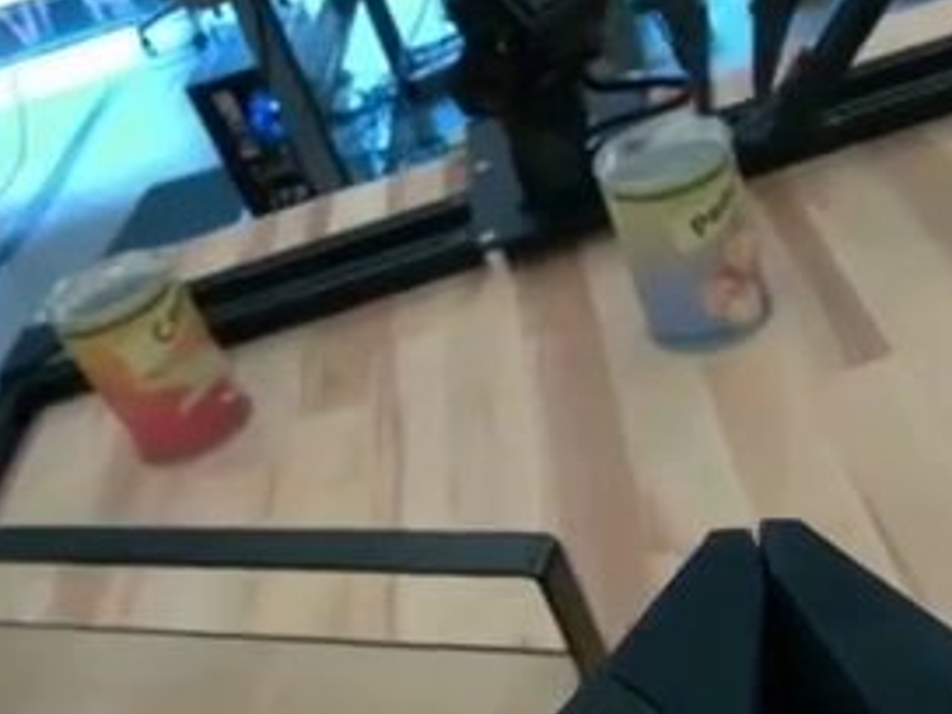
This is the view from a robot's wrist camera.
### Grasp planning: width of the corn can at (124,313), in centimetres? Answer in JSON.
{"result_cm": 6.3}

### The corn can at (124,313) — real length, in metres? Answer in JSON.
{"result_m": 0.113}

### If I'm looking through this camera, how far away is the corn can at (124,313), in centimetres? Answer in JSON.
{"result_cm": 57.0}

